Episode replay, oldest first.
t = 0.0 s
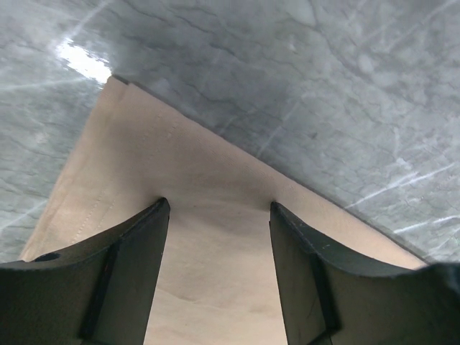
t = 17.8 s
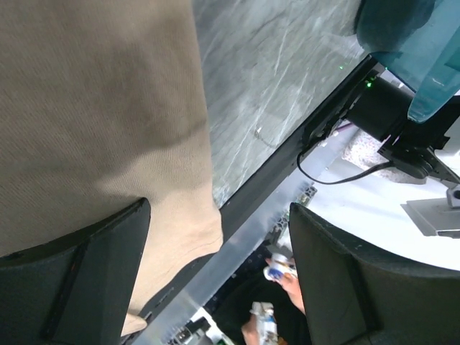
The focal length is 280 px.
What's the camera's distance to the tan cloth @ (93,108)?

That's 9.1 centimeters.

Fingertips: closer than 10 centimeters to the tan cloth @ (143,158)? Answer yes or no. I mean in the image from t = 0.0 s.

yes

